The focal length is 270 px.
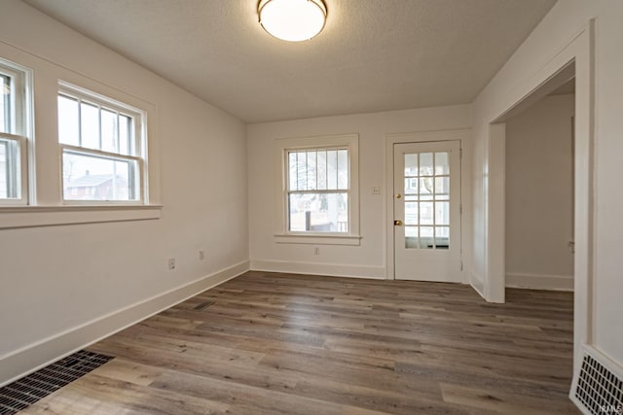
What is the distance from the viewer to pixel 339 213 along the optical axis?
439 cm

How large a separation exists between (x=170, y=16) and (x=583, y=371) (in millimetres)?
3454

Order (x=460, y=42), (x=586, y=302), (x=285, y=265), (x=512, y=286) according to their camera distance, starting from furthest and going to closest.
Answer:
(x=285, y=265) → (x=512, y=286) → (x=460, y=42) → (x=586, y=302)

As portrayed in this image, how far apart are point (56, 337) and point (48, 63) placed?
2.00 m

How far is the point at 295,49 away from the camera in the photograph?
7.99ft

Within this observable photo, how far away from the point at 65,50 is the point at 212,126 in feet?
5.89

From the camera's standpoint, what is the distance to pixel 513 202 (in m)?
3.66

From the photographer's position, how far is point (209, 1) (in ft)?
6.06

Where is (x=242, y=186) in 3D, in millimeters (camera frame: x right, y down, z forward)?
(-1144, -357, 4582)

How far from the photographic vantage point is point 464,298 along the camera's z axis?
3.26 meters

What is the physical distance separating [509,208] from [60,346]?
193 inches

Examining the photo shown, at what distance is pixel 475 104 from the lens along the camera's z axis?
143 inches

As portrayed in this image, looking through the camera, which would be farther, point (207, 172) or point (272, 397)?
point (207, 172)

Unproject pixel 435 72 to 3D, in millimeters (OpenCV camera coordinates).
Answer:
(1292, -1408, 2861)

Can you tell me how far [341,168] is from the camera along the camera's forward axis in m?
4.35

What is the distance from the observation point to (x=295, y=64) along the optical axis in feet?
8.89

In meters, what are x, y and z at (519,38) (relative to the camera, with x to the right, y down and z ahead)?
(1.71, -1.40, 2.27)

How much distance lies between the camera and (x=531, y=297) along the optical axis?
325 centimetres

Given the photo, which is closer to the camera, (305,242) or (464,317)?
(464,317)

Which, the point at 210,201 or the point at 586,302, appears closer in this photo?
the point at 586,302

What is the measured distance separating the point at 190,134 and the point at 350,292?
283cm

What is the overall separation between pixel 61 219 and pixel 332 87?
112 inches

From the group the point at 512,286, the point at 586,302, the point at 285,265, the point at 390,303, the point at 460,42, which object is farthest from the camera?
the point at 285,265
